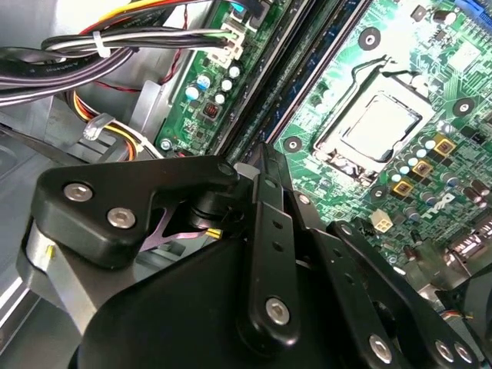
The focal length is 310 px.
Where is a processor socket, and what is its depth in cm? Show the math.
Position in the image: (383, 109)
Endpoints: (345, 173), (405, 72)
Apparent size = sqrt((405 - 345)**2 + (173 - 72)**2) = 117 px
True size ~ 7.2 cm
Distance from the camera = focal length * true size / apparent size = 310 * 7.2 / 117 = 19.1 cm
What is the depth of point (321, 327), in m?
0.07
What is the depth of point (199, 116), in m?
0.20
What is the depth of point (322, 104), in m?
0.19
